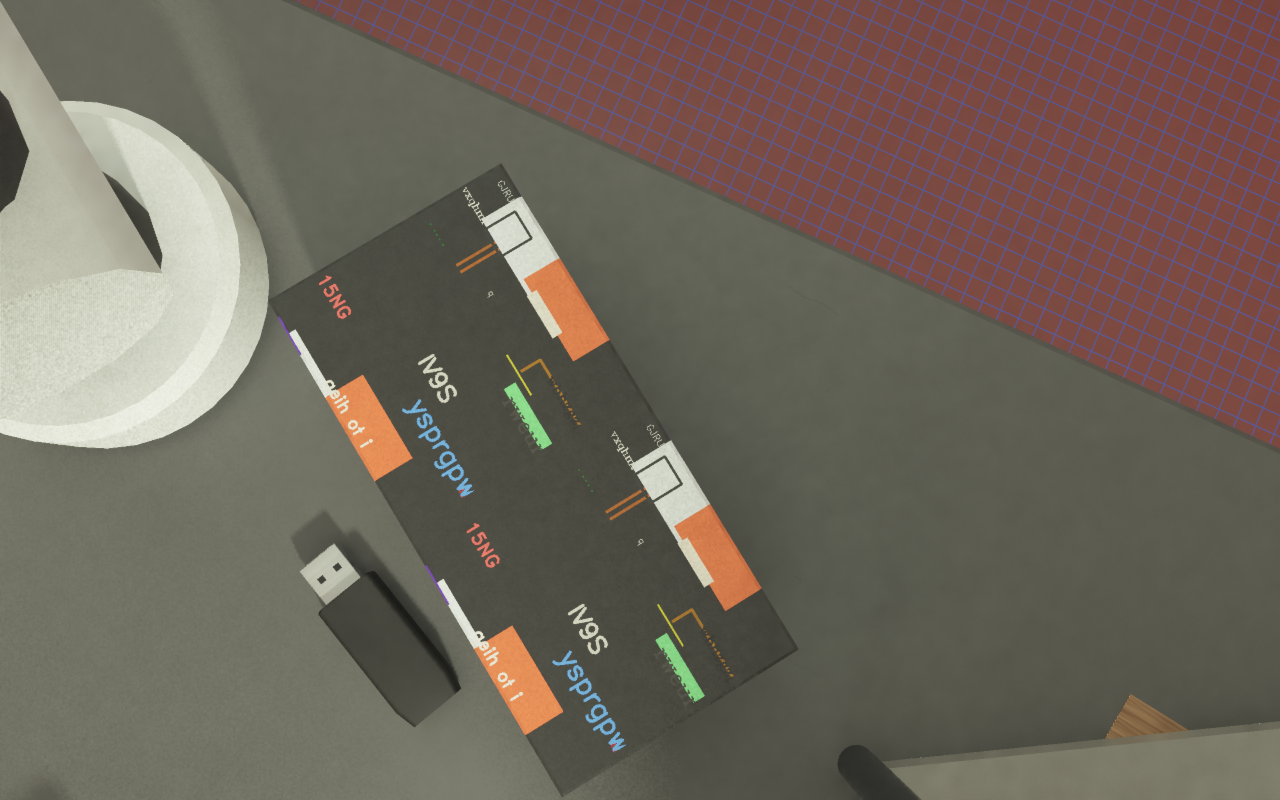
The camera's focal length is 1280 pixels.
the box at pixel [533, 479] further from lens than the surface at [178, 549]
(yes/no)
no
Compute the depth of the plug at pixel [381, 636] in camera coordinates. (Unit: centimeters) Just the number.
34.1
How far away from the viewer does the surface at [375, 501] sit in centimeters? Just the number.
35.3
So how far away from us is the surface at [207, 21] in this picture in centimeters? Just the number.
36.4
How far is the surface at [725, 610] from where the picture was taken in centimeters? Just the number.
27.3
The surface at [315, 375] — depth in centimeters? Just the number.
27.6
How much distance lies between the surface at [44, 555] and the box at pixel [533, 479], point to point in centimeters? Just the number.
16.1
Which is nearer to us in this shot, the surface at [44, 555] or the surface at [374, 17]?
surface at [44, 555]
